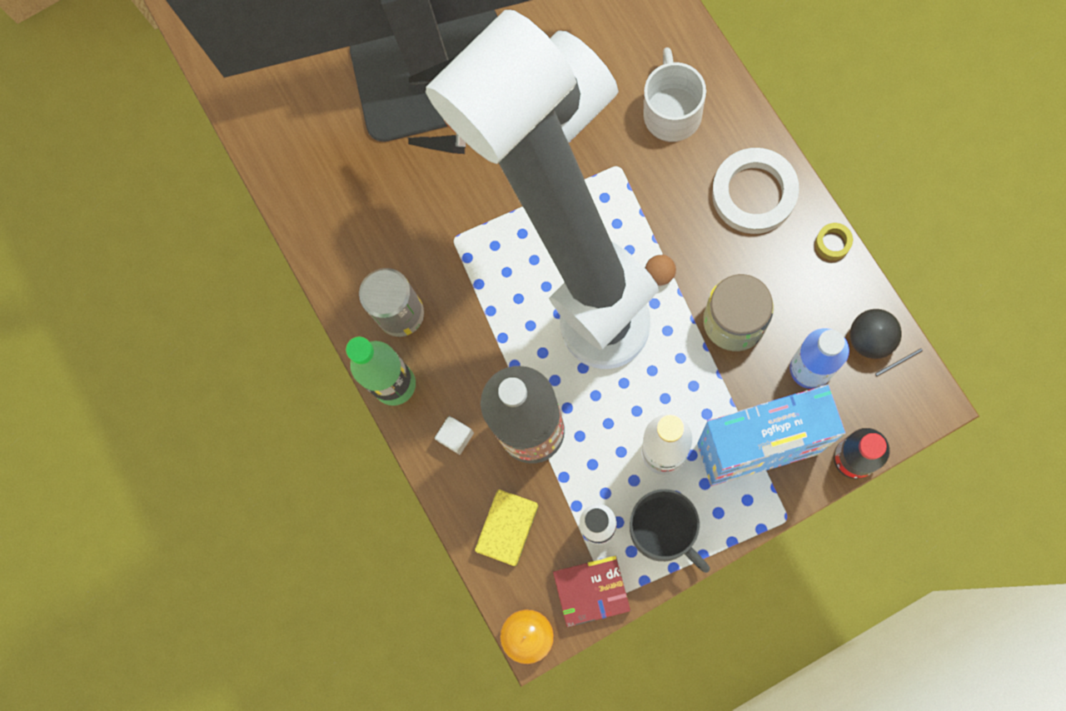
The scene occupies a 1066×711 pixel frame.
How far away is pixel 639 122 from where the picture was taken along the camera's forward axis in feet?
5.694

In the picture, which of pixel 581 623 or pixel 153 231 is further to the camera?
pixel 153 231

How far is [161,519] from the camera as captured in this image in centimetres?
255.6

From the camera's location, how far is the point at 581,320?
1462 millimetres

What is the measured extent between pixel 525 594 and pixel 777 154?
68.6cm

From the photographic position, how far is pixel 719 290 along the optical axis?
5.178 feet

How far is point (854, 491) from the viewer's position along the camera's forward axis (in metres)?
2.466

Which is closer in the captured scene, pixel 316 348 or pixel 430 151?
pixel 430 151

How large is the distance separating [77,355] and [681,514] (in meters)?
1.569

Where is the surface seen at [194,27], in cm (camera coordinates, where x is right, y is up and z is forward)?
(-41.1, 39.9, 149.5)

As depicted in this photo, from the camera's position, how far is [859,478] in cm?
161.0

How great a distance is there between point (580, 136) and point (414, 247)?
28.2 centimetres

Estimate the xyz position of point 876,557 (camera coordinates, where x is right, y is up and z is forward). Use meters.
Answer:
(0.680, -0.400, 2.438)

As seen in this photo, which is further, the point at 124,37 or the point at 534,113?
the point at 124,37

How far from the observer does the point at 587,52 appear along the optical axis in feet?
4.179

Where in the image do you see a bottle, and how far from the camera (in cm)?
(598, 524), 149.8 cm

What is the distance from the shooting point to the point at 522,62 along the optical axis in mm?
1067

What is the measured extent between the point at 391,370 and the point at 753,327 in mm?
461
